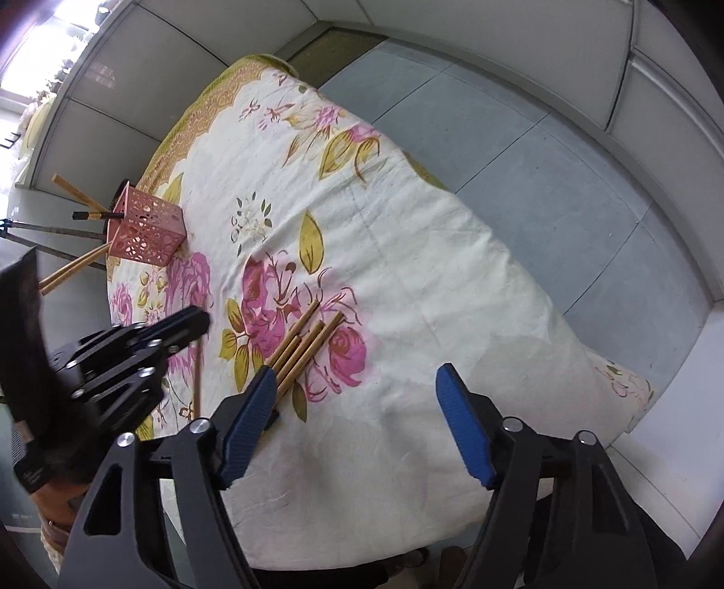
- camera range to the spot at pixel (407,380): 166 mm
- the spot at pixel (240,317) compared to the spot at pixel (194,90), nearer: the spot at pixel (240,317)
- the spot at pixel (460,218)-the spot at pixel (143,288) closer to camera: the spot at pixel (460,218)
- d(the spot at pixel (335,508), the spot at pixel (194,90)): 1259 mm
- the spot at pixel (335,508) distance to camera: 173 mm
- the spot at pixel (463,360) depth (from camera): 152 mm
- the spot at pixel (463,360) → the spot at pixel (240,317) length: 193 mm
